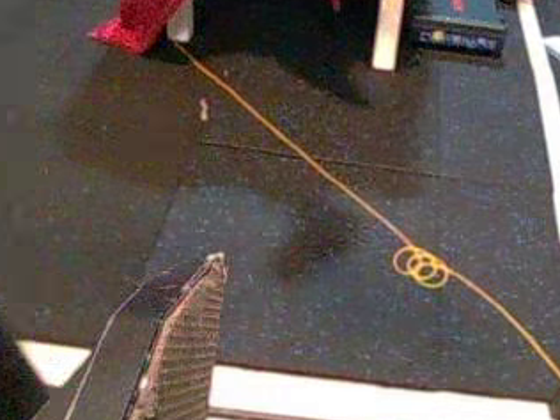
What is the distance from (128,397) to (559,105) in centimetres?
153.9

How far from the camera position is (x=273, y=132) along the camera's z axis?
1.351m

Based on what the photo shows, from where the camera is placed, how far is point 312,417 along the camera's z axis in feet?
3.104

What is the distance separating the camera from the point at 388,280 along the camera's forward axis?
3.627ft

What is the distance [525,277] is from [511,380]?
20.0 centimetres

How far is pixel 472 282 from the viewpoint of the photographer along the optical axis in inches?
43.43

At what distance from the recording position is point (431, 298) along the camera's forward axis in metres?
1.080

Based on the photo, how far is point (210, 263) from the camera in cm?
12.7

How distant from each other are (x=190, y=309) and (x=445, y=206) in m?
1.172

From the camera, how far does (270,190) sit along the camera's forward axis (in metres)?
1.242

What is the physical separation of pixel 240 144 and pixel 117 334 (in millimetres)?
1241

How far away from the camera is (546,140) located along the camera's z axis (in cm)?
137.4

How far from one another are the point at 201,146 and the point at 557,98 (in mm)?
769

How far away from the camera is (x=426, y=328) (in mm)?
1043

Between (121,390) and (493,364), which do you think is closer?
(121,390)

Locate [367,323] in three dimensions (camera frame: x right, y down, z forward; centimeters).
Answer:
(12.9, 16.6, 104.8)

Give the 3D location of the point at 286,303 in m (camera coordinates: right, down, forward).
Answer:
(0.011, 0.138, 1.071)

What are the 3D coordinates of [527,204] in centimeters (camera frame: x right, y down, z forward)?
(44.1, -0.8, 123.9)

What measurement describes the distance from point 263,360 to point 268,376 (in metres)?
0.026
